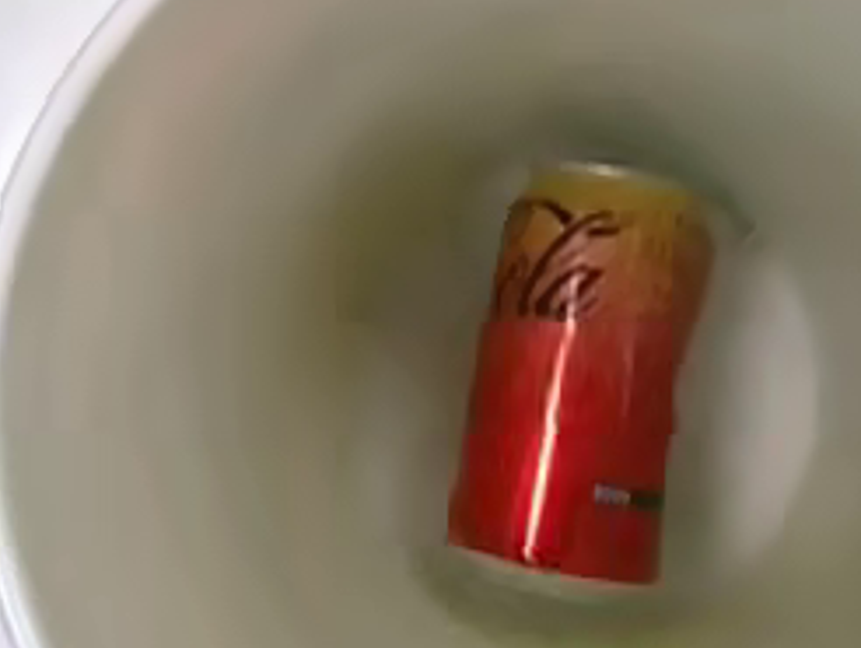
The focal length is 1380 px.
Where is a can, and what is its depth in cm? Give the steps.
Location: (582, 376)
Edges: (546, 573), (618, 169)
Size in pixels = √((618 − 546)² + (573 − 169)²) = 410 px
Actual size ≈ 11.3 cm
Distance = focal length × actual size / size in pixels = 1380 × 11.3 / 410 = 38.0 cm
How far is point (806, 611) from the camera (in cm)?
36.3
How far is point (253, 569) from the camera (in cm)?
33.7
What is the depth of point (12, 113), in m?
0.496
